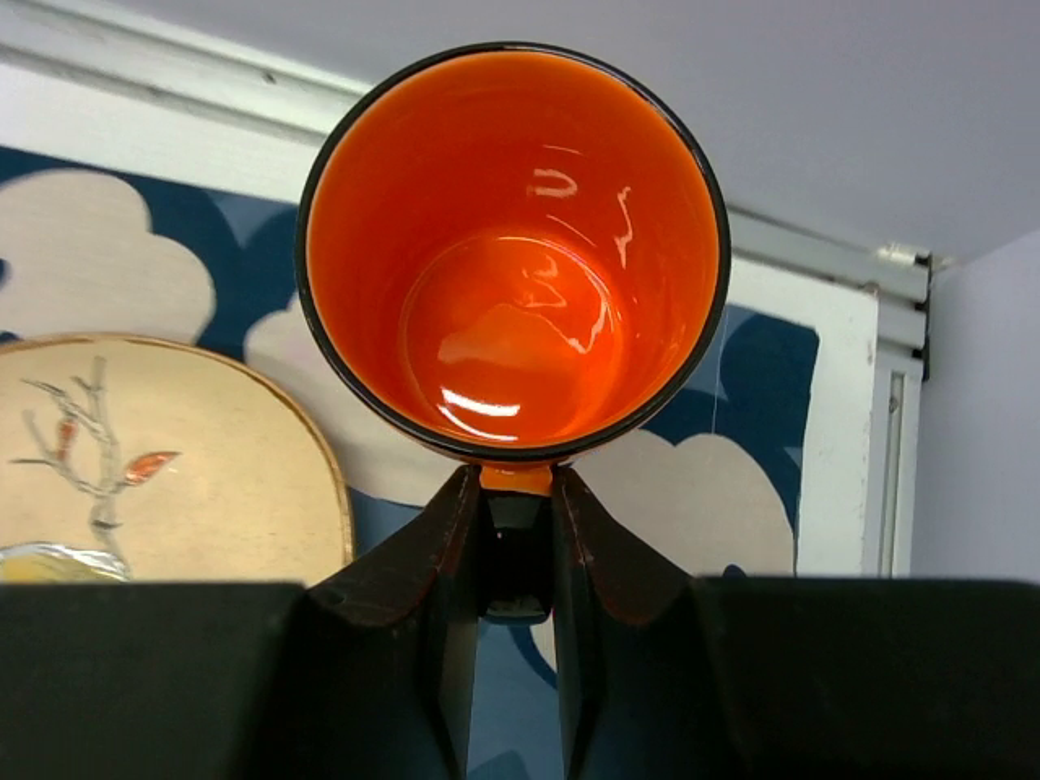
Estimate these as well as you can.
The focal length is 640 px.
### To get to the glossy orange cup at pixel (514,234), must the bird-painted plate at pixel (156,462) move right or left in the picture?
right

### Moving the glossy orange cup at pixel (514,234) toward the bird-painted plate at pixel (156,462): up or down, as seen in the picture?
down

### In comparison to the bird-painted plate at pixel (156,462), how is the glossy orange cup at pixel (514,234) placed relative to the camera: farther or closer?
closer

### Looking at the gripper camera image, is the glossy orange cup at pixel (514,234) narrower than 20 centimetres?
yes

